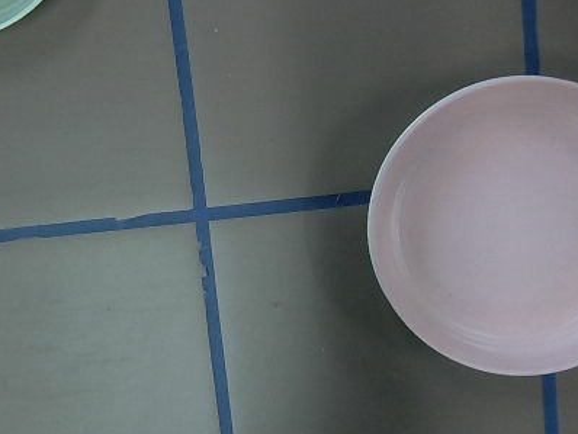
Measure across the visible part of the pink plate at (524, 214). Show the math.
Actual span ≈ 20.1 cm
Edge pixels: (524, 77), (524, 373)
Span in the image = 373 − 77 = 296 px
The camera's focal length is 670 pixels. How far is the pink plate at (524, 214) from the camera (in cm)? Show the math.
Depth = focal length × actual span / span in the image = 670 × 20.1 / 296 = 45.5 cm
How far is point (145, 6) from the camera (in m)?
0.486
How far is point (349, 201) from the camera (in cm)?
49.2
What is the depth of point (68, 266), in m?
0.516
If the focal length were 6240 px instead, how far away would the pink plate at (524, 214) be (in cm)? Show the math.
Depth = focal length × actual span / span in the image = 6240 × 20.1 / 296 = 423.7 cm
